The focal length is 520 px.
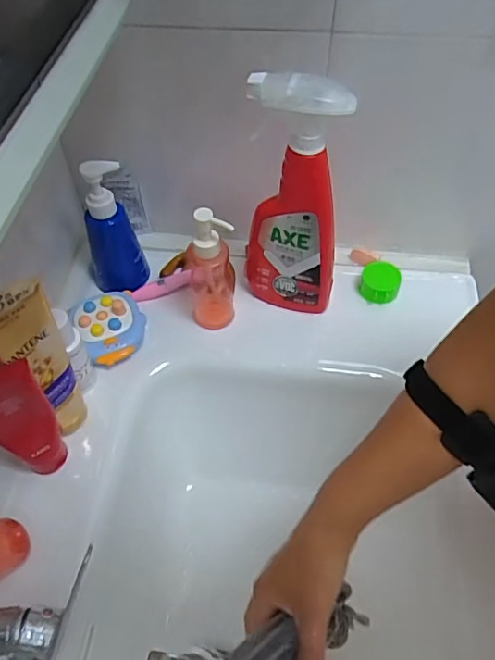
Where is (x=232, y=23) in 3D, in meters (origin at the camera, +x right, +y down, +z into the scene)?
(-0.016, -0.327, 0.547)

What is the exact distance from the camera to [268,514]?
0.606 m

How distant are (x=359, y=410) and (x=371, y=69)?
0.347 meters

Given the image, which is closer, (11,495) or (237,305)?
(11,495)

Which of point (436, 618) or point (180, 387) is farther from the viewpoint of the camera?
point (180, 387)

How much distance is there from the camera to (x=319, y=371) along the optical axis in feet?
1.922

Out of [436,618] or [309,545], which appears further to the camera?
[436,618]

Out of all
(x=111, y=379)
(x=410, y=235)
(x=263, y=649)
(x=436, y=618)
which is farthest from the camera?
(x=410, y=235)

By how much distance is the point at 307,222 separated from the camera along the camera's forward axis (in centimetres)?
50.9

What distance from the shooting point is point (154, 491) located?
585 mm

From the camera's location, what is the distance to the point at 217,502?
601 millimetres

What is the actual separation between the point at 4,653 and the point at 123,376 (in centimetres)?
26.4

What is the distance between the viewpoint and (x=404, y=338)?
60.8 centimetres

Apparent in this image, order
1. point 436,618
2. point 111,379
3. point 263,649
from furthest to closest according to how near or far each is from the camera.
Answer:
point 111,379 > point 436,618 > point 263,649

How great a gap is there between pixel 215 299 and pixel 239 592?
12.95 inches

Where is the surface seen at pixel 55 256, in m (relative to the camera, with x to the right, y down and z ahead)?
(-0.234, -0.089, 0.625)

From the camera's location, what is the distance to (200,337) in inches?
23.29

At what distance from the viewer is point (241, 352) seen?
58.6 centimetres

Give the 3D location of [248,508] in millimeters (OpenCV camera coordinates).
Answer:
(1, 206, 605)

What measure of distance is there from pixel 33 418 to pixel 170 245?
29.6cm

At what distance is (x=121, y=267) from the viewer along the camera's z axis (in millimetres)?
609

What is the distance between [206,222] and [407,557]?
0.371 metres

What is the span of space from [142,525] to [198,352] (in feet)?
0.659
